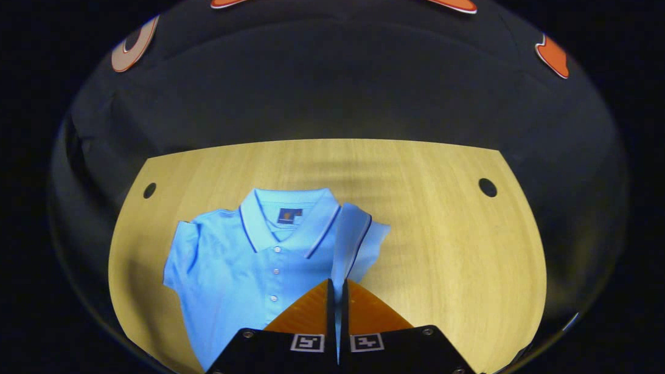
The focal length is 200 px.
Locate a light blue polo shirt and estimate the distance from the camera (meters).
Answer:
[235,270], 0.250 meters

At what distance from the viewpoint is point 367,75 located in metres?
0.266

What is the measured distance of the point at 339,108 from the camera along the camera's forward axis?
34.3cm

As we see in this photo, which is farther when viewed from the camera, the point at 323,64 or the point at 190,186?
the point at 190,186

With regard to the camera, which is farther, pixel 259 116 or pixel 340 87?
pixel 259 116

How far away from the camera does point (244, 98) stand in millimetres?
303

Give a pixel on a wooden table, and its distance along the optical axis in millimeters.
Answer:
[448, 240], 271 millimeters

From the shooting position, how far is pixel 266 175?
371 mm

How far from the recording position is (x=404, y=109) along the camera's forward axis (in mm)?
333

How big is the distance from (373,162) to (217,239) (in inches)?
13.20

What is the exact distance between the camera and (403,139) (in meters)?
0.425

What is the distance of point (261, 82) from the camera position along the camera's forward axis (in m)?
0.274

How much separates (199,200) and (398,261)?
0.392 metres

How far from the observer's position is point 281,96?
310 millimetres

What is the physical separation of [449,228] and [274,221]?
0.972 ft

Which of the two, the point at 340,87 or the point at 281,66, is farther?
the point at 340,87

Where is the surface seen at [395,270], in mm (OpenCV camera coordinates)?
(91, 135, 247)

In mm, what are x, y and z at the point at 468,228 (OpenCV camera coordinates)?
(242, 80, 280)

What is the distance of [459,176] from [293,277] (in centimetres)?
38.6
